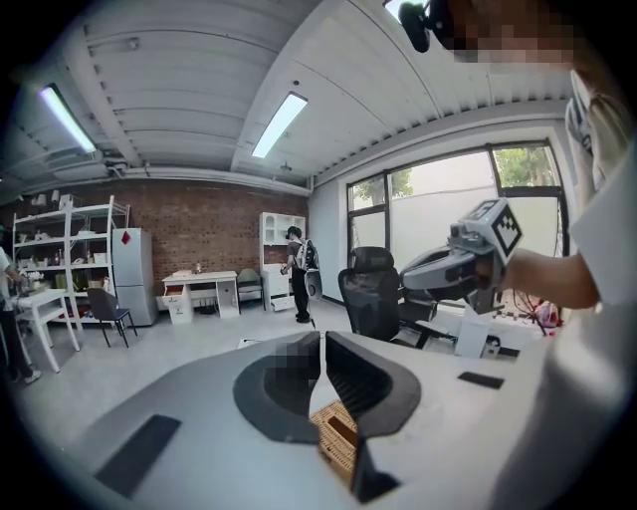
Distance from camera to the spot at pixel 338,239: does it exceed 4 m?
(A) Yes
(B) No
(B) No
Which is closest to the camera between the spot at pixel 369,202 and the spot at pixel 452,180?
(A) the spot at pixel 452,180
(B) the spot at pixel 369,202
(A) the spot at pixel 452,180
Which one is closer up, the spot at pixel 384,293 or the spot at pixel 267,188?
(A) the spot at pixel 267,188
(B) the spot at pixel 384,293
(B) the spot at pixel 384,293
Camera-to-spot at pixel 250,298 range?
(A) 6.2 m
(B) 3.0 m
(B) 3.0 m
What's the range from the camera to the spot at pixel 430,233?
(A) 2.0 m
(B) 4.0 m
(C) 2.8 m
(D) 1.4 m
(A) 2.0 m
